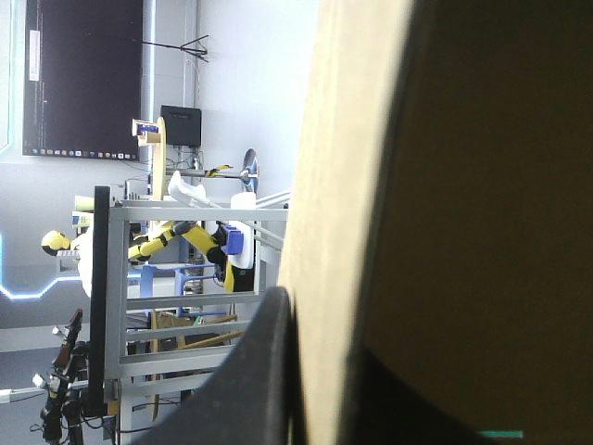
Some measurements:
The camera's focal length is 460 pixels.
Operator: depth from camera for point <169, 73>
(Unit: m) Round it. Format: JSON
Robot: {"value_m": 6.3}
Operator: Between point <32, 244> and point <89, 242>, which is nearer the lens? Format: JSON
Robot: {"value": "point <89, 242>"}
Operator: In terms of distance to the camera, which is greater: point <220, 131> or point <89, 258>? Format: JSON
Robot: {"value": "point <220, 131>"}
Operator: Does point <246, 171> lie farther from the camera than point <377, 382>? Format: JSON
Robot: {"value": true}
Operator: Give me the direct distance from point <89, 242> to point <32, 244>. (Unit: m) Round it. Format: JSON
Robot: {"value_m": 4.2}
